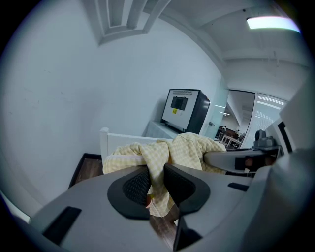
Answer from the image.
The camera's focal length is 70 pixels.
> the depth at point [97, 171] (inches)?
Roughly 29.8 in from the viewpoint.
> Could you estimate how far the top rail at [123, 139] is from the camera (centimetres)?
It's 24.6 cm away.
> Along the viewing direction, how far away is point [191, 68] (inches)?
41.4 in, roughly.
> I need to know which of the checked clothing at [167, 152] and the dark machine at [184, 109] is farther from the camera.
My answer is the dark machine.
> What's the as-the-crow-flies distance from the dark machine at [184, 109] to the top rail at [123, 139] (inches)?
~26.2 in
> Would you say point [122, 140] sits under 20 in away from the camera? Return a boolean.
true
